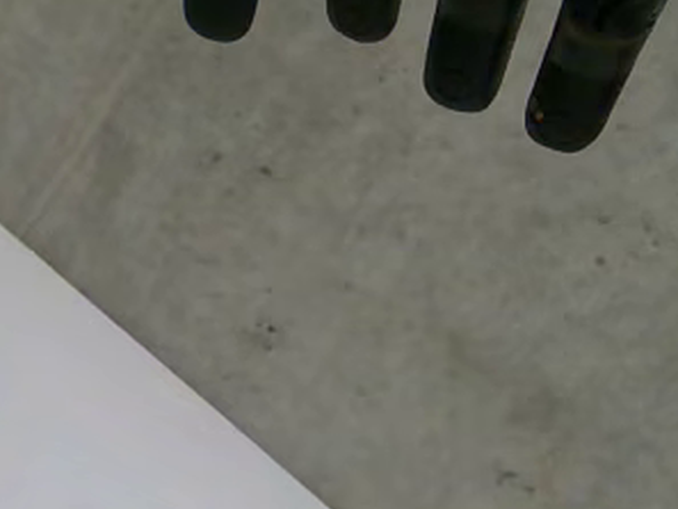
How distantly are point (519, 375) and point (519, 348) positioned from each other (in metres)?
0.019

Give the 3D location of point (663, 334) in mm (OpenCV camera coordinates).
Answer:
(213, 55, 637)

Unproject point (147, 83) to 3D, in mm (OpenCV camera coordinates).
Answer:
(-146, -130, 685)

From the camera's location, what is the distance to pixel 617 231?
2.093 feet

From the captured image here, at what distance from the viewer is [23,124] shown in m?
0.704

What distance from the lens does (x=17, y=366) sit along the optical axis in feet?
1.736

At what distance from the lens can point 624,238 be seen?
0.638 m

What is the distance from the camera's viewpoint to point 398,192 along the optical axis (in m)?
0.660

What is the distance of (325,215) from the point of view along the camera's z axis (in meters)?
0.669

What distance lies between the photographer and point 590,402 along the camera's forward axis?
64.8 cm

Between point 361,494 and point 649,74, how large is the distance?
347 mm

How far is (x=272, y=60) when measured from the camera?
66.8cm

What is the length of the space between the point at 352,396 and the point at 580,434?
0.160m

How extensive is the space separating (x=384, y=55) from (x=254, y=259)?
0.170 meters

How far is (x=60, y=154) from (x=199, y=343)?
187 mm

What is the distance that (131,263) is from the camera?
697 mm

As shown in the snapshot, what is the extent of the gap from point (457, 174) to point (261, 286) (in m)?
0.161

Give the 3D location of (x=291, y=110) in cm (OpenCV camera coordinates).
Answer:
(-3.6, -10.3, 66.8)
